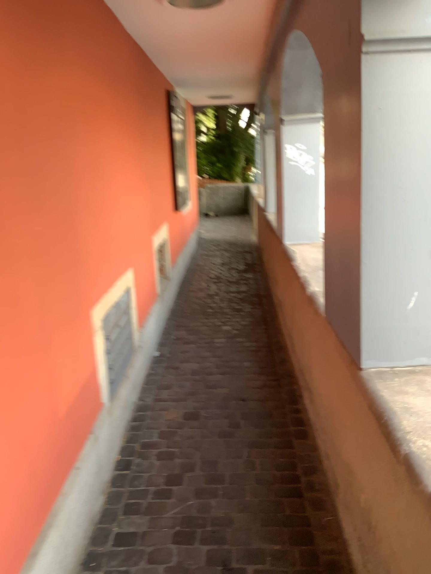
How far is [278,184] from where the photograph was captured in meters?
3.79

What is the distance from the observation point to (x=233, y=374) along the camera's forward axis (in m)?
3.17

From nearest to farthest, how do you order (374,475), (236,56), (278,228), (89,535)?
(374,475)
(89,535)
(278,228)
(236,56)

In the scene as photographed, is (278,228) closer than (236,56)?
Yes

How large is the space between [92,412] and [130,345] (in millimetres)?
1007

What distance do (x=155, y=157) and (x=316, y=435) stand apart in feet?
9.46

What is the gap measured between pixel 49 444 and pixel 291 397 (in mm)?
1612

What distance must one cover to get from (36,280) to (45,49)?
831 mm

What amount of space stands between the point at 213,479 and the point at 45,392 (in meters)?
0.96

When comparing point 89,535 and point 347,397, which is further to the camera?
point 89,535

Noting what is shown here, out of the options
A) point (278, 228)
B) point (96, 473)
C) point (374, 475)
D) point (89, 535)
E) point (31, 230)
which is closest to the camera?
point (374, 475)

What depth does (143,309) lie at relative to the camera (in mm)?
3506

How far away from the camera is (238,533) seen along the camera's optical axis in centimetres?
184

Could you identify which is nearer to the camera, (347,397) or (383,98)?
(383,98)

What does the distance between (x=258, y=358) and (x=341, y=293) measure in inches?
71.6

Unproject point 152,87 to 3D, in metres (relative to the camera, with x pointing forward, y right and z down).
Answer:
(4.31, -0.57, -1.78)

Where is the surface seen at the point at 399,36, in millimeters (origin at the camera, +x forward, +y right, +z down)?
(1262, 482, -657)

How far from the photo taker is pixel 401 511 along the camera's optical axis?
42.6 inches

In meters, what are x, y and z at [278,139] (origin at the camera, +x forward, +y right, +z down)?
(3.73, 0.48, -1.14)

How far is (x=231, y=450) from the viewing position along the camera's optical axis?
92.7 inches

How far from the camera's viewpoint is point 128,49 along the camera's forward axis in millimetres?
3221

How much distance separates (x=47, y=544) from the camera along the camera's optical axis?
1.50m

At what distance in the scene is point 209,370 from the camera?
128 inches
